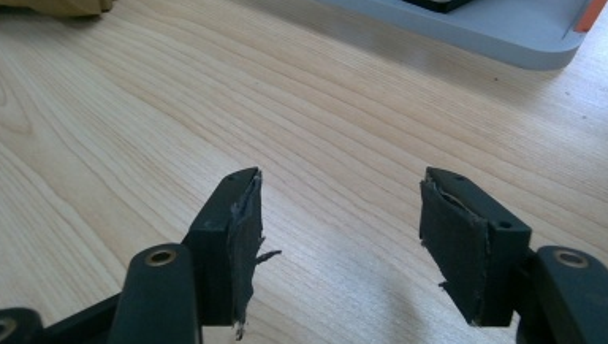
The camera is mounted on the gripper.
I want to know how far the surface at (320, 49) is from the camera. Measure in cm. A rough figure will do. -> 22
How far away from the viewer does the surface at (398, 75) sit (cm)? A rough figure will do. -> 20
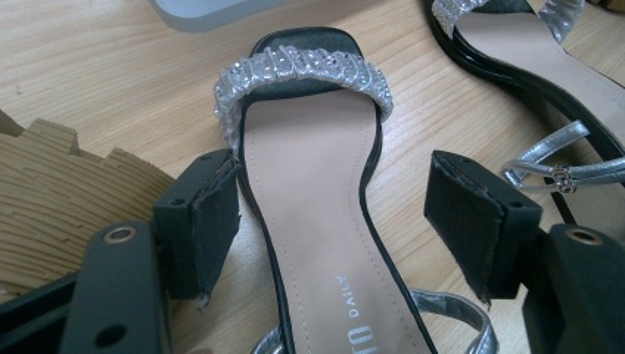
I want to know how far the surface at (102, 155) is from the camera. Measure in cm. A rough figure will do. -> 17
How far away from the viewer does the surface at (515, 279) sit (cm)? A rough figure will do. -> 8
